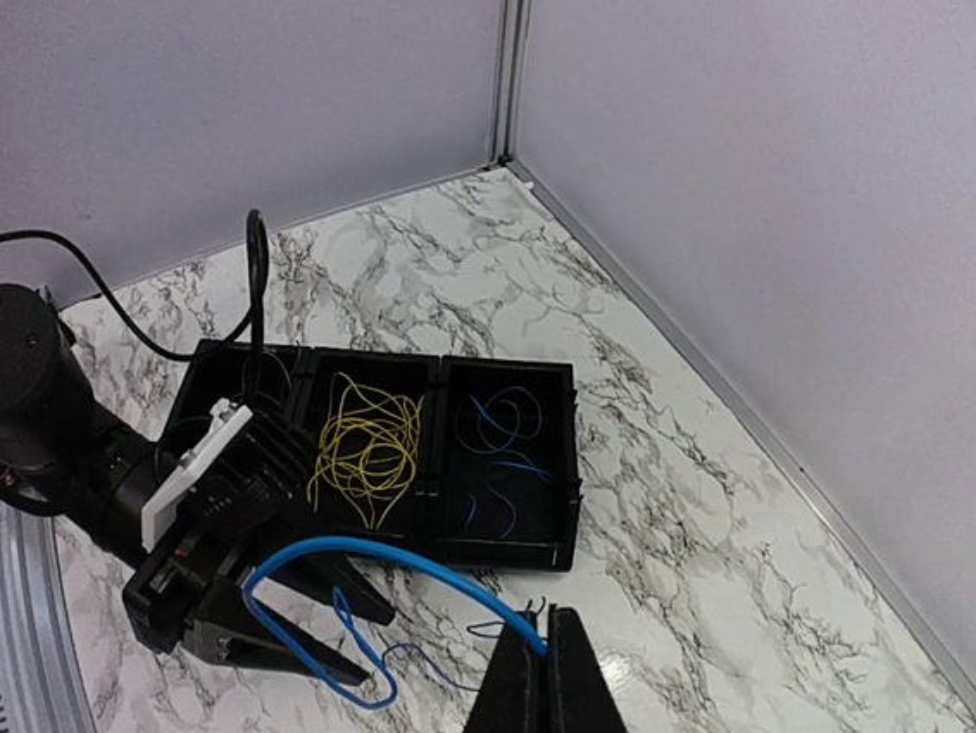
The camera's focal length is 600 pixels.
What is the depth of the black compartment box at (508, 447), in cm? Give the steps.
Physical span ≈ 17.9 cm
Edge pixels: (501, 565), (514, 363)
Apparent span = √((514 - 501)² + (565 - 363)²) = 202 px
Distance from the camera = focal length · physical span / apparent span = 600 · 17.9 / 202 = 53.2 cm
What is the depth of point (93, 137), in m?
0.557
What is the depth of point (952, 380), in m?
0.411
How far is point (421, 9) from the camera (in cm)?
70.0
